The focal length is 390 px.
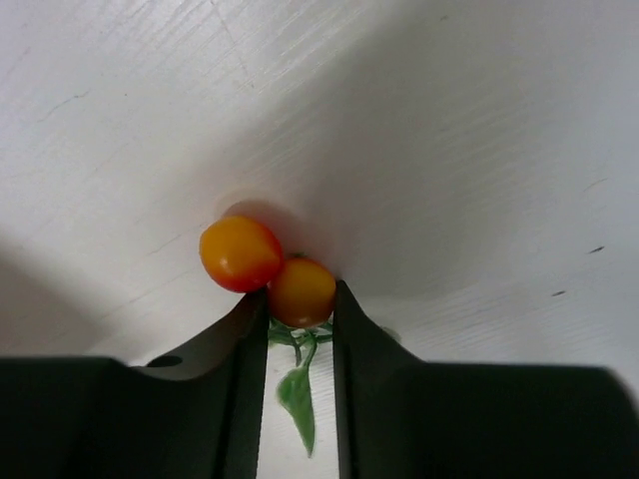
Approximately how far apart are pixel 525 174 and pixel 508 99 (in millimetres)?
24

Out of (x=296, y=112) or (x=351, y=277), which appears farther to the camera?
(x=351, y=277)

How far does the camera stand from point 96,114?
108 mm

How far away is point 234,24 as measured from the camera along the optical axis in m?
0.091

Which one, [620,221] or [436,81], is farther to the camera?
[620,221]

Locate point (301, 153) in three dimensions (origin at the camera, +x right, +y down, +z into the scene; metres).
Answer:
(-0.005, -0.027, 0.112)

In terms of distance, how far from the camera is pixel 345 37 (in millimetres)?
92

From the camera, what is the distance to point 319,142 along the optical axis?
0.360 feet

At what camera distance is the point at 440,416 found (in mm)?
31

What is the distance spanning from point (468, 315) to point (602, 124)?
82mm

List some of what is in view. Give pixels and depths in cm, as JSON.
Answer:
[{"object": "green leaf", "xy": [298, 394], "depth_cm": 15.5}]

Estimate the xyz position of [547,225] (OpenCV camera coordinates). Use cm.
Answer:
(7.3, -0.7, 12.4)

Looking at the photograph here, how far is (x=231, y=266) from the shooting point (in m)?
0.118

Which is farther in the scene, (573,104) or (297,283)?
(297,283)

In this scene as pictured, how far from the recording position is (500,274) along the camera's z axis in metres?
0.140

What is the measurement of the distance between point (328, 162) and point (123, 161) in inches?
2.44

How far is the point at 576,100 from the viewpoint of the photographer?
9.8 centimetres

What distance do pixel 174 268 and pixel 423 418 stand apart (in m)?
0.131
